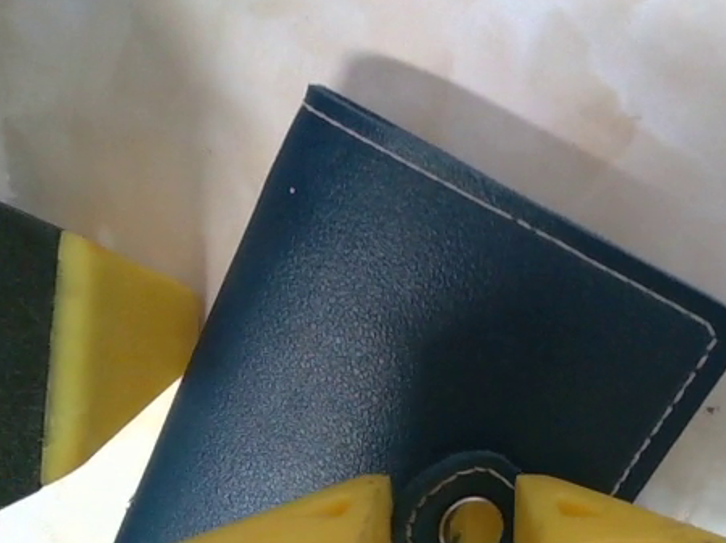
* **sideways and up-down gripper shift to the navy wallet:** 0.5 centimeters to the left and 2.1 centimeters up
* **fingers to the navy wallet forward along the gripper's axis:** 1.5 centimeters
